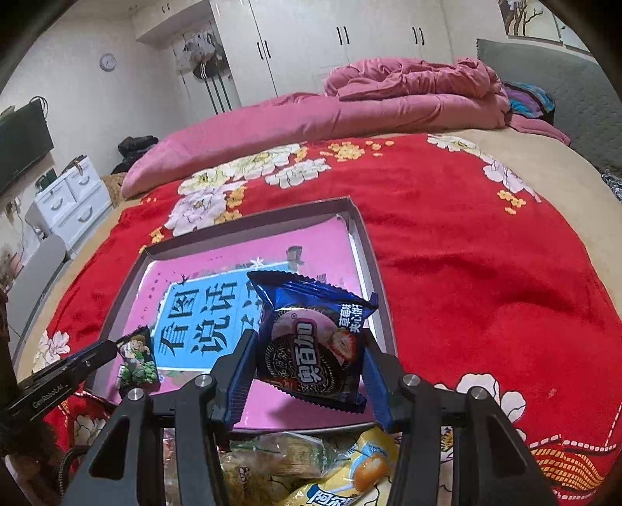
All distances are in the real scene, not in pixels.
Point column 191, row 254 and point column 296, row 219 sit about 15 cm from each other.
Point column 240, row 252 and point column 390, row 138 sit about 37 cm from each other.
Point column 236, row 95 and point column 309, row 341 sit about 339 cm from each other.
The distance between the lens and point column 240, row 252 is 28 cm.
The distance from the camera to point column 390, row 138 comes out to 40 cm.
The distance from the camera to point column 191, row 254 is 30 cm.
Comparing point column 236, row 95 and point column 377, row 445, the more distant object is point column 236, row 95.
